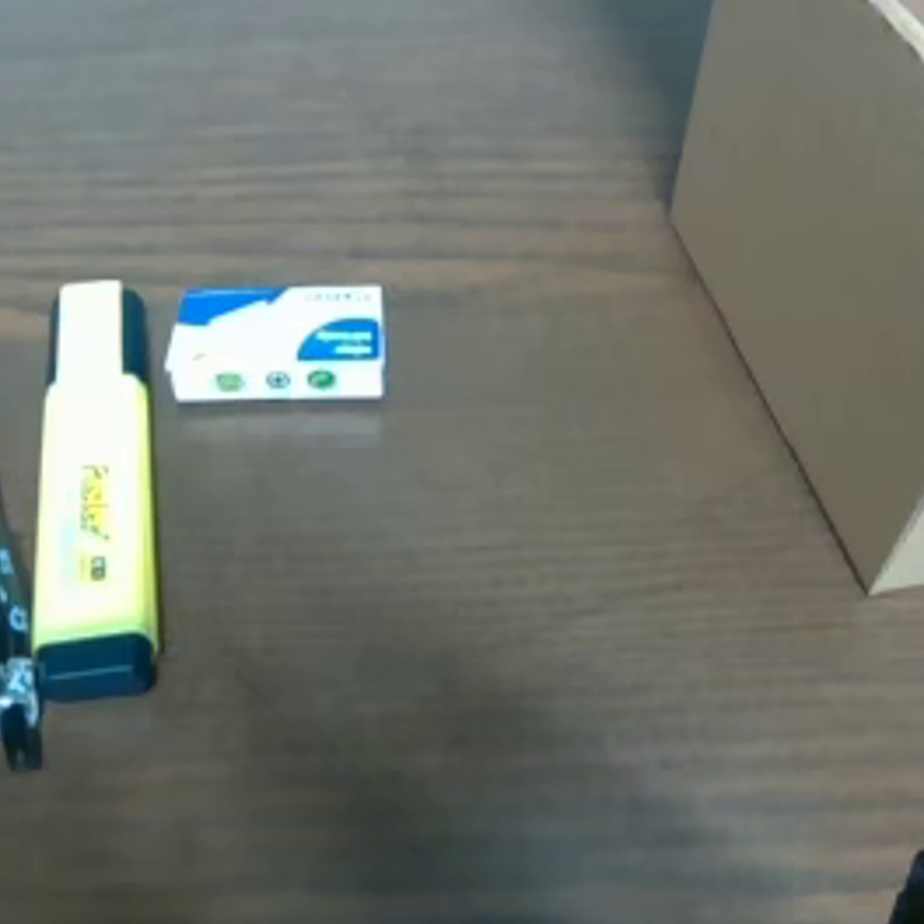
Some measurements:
Q1. How wide is the yellow highlighter seen at column 92, row 498 from the gripper's point of view?
A1. 25 mm

Q2. Estimate how far from the lens the yellow highlighter seen at column 92, row 498 is.
A2. 250 mm

